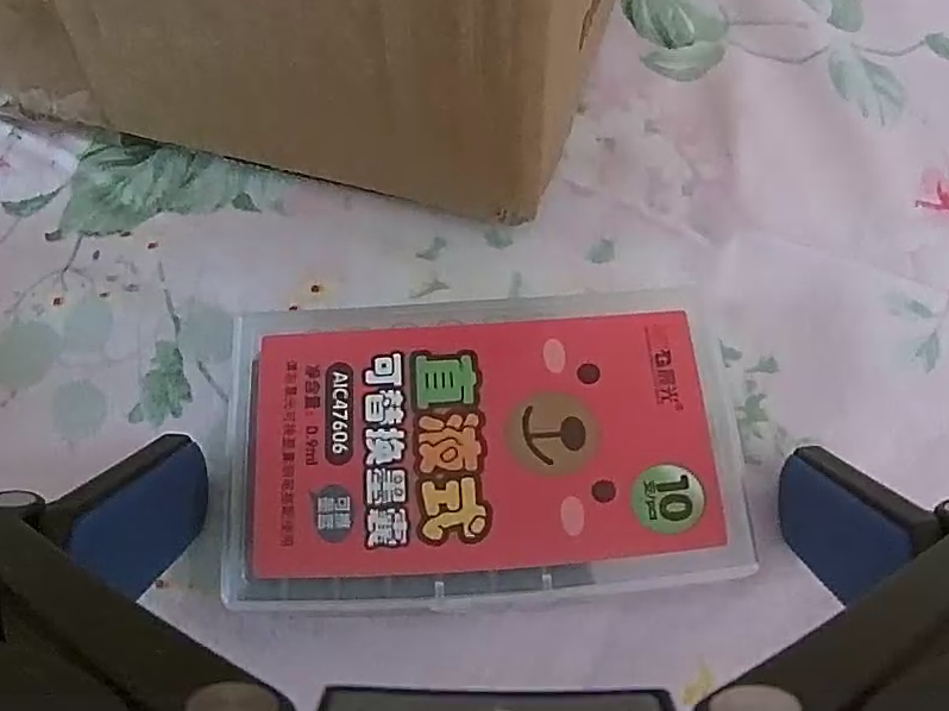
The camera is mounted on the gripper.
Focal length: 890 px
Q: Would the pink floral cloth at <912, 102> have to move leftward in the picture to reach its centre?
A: yes
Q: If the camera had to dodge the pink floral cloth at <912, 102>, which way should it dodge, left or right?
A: left
